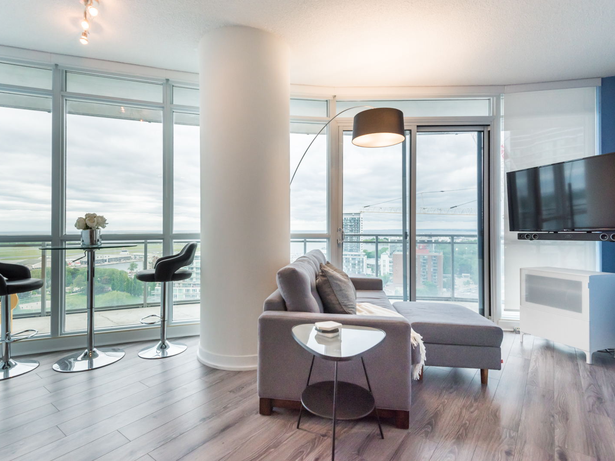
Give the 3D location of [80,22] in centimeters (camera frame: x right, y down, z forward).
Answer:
(-184, -168, 262)

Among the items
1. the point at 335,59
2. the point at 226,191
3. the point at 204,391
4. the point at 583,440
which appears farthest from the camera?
the point at 335,59

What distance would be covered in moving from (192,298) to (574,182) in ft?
13.3

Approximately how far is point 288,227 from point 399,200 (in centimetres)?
168

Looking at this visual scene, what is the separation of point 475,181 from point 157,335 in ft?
13.1

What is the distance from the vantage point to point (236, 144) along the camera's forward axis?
8.76ft

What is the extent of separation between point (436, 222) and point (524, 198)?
0.92 metres

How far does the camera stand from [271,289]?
2793mm

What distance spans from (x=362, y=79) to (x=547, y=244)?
2.79m

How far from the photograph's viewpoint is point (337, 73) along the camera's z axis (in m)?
3.52

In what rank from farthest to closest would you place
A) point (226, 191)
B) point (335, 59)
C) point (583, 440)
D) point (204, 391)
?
point (335, 59) → point (226, 191) → point (204, 391) → point (583, 440)

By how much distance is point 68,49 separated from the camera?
3.02 m

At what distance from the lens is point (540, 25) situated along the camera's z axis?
266 cm

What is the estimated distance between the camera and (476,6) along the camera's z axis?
2.44 metres

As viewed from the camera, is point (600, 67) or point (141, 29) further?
point (600, 67)

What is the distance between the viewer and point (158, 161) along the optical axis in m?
3.49

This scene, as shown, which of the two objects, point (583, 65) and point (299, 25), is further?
point (583, 65)

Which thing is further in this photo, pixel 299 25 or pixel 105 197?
pixel 105 197

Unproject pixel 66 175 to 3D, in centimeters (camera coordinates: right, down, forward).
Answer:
(-235, -53, 317)

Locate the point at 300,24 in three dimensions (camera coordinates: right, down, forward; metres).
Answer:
(-0.06, -1.67, 2.66)

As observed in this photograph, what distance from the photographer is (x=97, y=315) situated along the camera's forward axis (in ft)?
10.9

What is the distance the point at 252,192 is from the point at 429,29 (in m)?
2.00

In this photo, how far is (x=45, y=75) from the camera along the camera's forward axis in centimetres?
311
